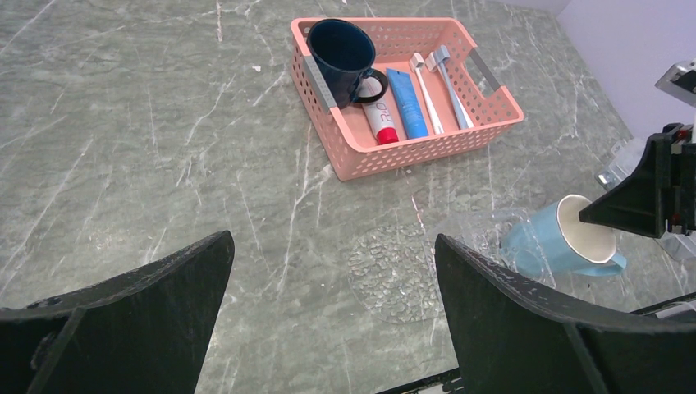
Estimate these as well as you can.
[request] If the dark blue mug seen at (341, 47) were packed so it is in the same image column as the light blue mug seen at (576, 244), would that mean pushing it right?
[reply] yes
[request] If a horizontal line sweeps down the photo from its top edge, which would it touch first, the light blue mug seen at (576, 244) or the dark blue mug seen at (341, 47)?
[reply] the dark blue mug
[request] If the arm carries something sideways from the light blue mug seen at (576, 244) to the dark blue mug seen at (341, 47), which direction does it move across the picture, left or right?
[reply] left
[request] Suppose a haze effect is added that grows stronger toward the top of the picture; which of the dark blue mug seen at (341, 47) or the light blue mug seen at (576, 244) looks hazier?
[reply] the dark blue mug
